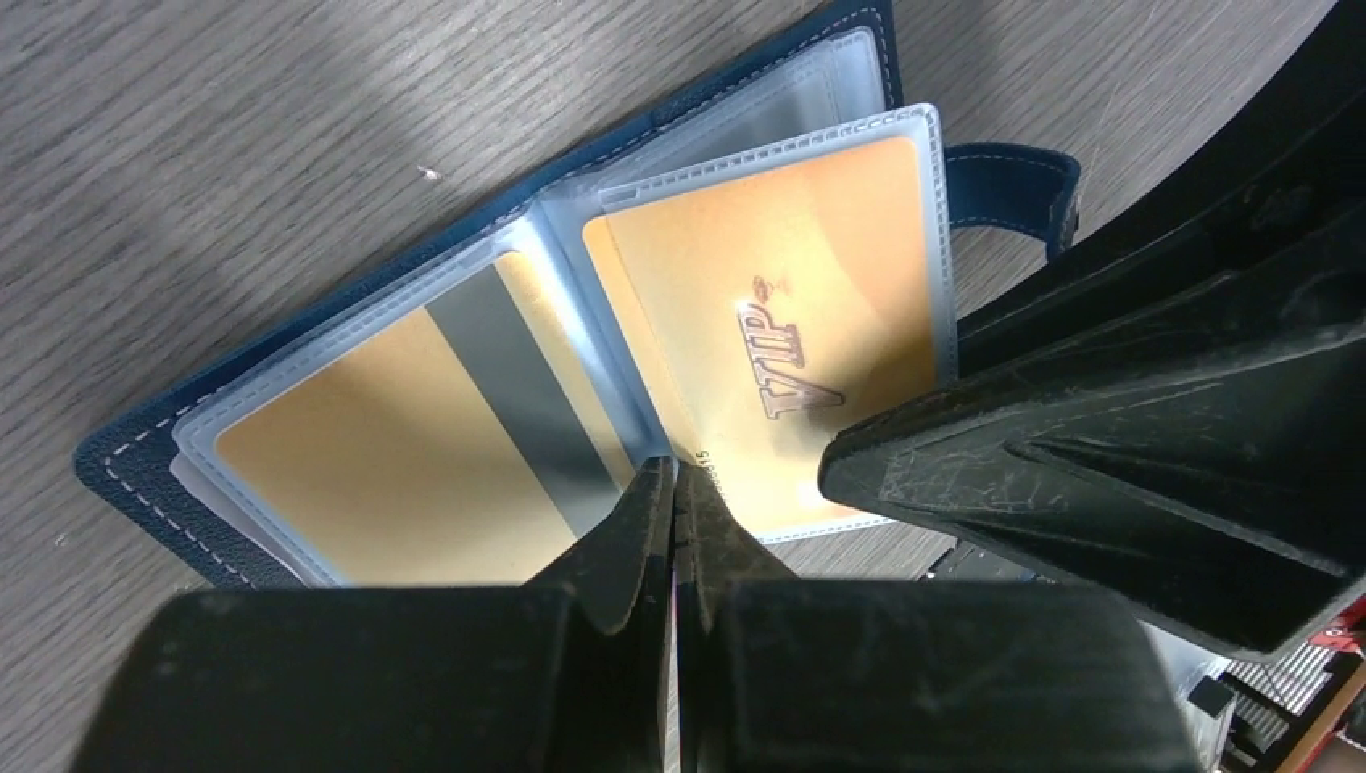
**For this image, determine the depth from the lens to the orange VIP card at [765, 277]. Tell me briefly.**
I'd say 11.9 cm.

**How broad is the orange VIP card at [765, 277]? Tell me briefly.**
5.4 cm

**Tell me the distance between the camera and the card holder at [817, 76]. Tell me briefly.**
Close to 13.3 cm.

